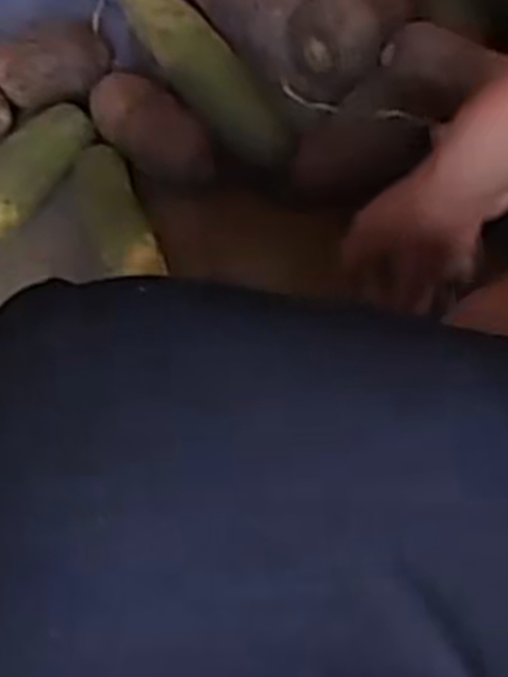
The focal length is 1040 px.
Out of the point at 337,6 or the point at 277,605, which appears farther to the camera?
the point at 337,6

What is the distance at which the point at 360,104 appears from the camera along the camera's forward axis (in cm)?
76.9

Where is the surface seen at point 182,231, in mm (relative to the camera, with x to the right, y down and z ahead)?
(-58, -88, 860)

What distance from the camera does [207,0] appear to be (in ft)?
2.784

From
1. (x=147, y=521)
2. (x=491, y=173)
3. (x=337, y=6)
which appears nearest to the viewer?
(x=147, y=521)

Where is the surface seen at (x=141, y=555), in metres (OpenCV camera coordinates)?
(-0.022, 0.042, 0.206)

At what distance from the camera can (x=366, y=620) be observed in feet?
0.707

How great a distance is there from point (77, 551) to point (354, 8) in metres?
0.624

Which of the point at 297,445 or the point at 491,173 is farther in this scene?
the point at 491,173

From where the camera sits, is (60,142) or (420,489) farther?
(60,142)

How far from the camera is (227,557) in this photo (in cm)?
21.0

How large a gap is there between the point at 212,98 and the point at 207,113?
0.013 metres

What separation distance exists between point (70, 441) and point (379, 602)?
71mm

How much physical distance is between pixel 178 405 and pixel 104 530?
0.030 m

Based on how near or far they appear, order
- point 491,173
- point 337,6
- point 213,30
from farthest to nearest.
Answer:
point 213,30 > point 337,6 > point 491,173

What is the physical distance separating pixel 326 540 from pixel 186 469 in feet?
0.107

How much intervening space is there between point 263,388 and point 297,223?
616 mm

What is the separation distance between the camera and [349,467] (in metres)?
0.220

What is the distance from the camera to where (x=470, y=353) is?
259 mm

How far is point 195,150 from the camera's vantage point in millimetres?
829

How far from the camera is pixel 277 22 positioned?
32.51 inches

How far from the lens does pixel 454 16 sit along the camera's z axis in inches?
31.27

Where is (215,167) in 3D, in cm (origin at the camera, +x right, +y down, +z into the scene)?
(-3.0, -13.6, 83.3)
